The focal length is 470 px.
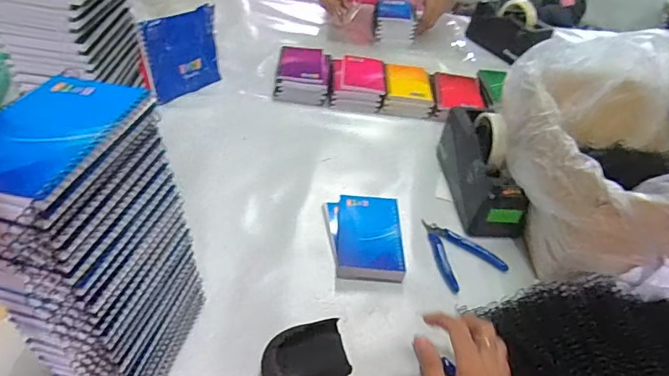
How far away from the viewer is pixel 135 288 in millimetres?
378

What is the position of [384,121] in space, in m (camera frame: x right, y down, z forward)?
(0.089, -0.117, 0.832)

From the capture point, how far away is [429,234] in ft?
2.06

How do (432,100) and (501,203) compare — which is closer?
(501,203)

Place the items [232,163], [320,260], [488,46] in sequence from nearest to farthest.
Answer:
[320,260]
[232,163]
[488,46]

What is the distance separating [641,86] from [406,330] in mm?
458

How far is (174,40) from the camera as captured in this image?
0.76 meters

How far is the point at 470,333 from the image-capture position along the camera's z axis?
0.43m

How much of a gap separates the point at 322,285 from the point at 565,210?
285 millimetres

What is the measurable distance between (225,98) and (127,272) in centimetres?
51.9

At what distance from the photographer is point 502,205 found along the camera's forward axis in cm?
61.3

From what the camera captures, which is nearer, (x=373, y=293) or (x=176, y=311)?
(x=176, y=311)

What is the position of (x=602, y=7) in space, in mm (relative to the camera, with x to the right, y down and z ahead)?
(1070, -721, 1882)

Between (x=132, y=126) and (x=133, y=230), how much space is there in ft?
0.27

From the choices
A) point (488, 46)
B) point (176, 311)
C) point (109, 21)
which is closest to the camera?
point (176, 311)

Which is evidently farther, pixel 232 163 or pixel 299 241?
pixel 232 163

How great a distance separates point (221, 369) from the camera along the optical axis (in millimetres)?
463

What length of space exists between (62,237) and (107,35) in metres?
0.30

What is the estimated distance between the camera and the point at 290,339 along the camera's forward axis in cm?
47.0

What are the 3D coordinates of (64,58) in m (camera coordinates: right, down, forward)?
(-0.266, -0.128, 0.466)

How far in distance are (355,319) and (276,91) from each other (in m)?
0.46

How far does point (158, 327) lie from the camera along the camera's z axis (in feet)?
1.40

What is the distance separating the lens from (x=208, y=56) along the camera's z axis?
819 millimetres
